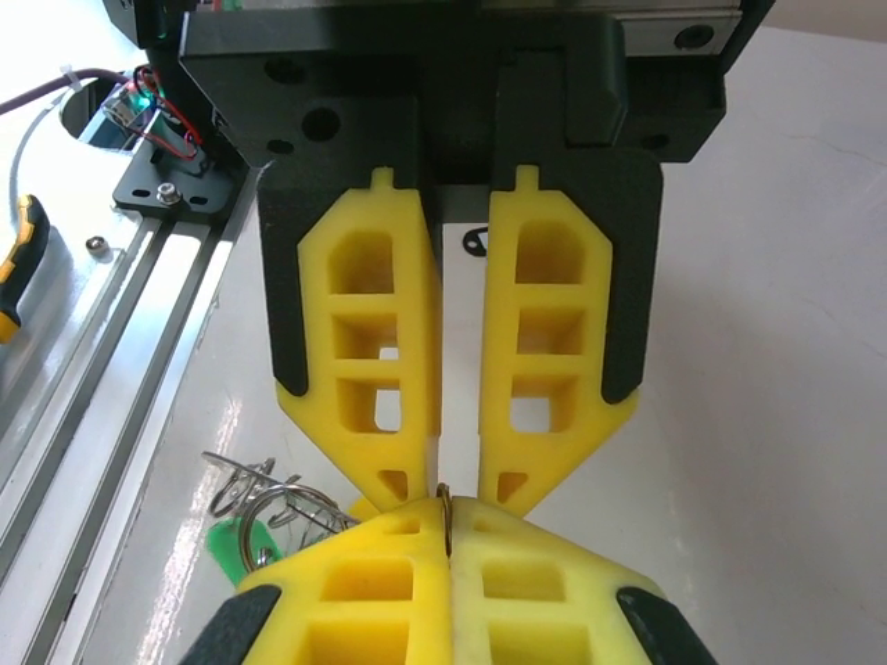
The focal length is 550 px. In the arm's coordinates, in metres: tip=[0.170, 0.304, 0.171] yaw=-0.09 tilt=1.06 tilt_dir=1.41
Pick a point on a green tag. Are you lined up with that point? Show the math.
Green tag: at (223, 547)
Where the gripper would land if lowered vertically: (400, 622)
Gap right in the image: about -0.070 m
Gap up in the image: about 0.022 m
Image right, in the arm's axes = (cos(yaw), sin(yaw)) = (cos(-0.09), sin(-0.09)) = (0.996, -0.090)
Image up, in the arm's axes = (-sin(yaw), cos(yaw)) = (0.090, 0.996)
Move = gap right * image right + gap up * image up = -0.070 * (0.996, -0.090) + 0.022 * (0.090, 0.996) = (-0.068, 0.028) m
New position = tip + move = (0.170, 0.304) + (-0.068, 0.028) = (0.102, 0.332) m
Distance to move = sqrt((-0.068)^2 + 0.028^2) = 0.074 m
Lined up (within 0.02 m)? 0.074 >= 0.02, so no
